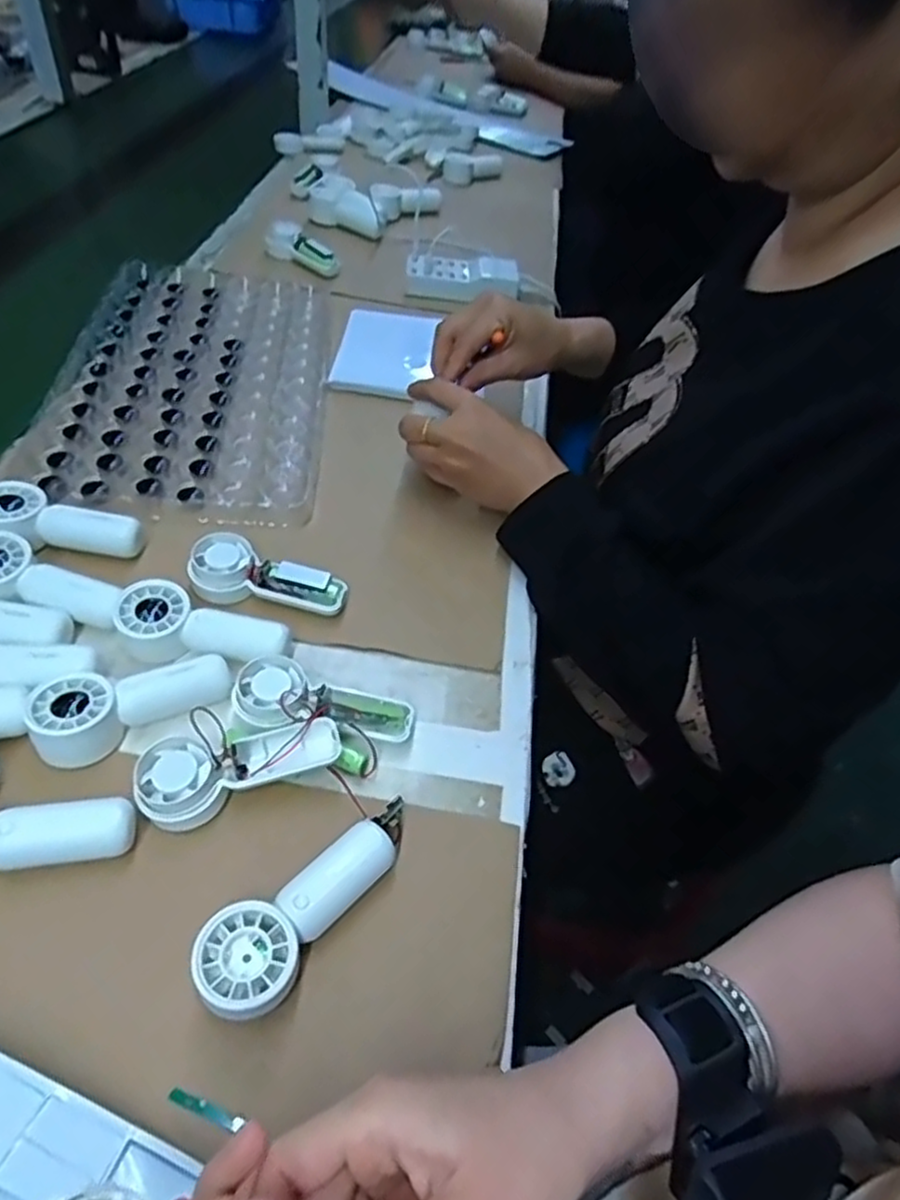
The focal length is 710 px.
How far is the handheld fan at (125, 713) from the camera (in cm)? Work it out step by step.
Opposite edges: (27, 734), (231, 679)
True span ≈ 12.6 cm
Apparent span = √((231 − 27)² + (734 − 679)²) = 211 px
Depth = focal length × true span / apparent span = 710 × 12.6 / 211 = 42.4 cm
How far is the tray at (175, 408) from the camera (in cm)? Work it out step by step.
Opposite edges: (26, 433), (319, 431)
True span ≈ 27.6 cm
Apparent span = √((319 − 26)² + (433 − 431)²) = 293 px
Depth = focal length × true span / apparent span = 710 × 27.6 / 293 = 66.9 cm
